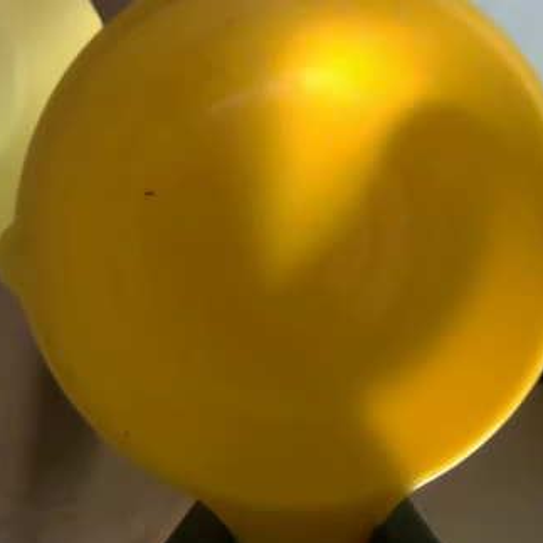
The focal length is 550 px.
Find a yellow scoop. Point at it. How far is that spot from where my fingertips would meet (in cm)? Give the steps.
Where the fingertips would meet: at (303, 496), depth ≈ 9.5 cm
Yellow scoop: at (296, 254), depth ≈ 8.7 cm
Ahead = object depth - fingertip depth = 8.7 - 9.5 = -0.8 cm
Right of the fingertips ≈ -0.1 cm
Down from the fingertips ≈ -4.1 cm
Distance = √(ahead² + right² + down²) = √((-0.8)² + (-0.1)² + (-4.1)²) = 4.2 cm
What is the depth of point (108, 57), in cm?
7.7
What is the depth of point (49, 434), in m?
0.48
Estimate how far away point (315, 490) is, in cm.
7.5
